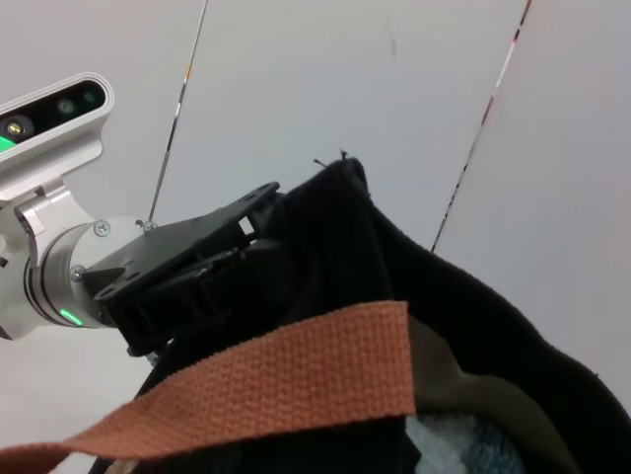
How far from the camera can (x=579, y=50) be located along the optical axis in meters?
0.784

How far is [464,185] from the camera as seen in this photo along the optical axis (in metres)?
0.827

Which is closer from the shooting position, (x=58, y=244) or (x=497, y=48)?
(x=58, y=244)

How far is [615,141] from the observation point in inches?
32.32

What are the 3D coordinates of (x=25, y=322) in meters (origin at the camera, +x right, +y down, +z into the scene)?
(-0.184, 0.052, 0.374)

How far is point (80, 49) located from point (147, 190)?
18.0 cm

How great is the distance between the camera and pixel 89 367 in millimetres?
632

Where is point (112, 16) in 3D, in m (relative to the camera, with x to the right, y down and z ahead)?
(-0.242, -0.256, 0.696)

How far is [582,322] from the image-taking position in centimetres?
90.3

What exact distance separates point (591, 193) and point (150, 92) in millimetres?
605

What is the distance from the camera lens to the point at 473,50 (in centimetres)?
77.4

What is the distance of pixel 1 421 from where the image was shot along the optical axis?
51.8 centimetres

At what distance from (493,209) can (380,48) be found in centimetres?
27.3

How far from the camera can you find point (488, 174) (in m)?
0.825

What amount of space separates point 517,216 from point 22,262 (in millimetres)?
677

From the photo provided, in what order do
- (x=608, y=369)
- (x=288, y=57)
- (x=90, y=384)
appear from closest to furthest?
1. (x=90, y=384)
2. (x=288, y=57)
3. (x=608, y=369)

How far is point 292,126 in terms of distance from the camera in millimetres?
770

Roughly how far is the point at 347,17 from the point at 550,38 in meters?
0.266

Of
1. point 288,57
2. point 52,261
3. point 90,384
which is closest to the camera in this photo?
point 52,261

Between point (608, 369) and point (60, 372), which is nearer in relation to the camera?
point (60, 372)

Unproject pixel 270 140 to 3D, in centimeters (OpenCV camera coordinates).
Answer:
(-6.7, -12.6, 77.1)

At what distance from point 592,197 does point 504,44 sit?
0.248m

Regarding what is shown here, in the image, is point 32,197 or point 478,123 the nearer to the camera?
point 32,197
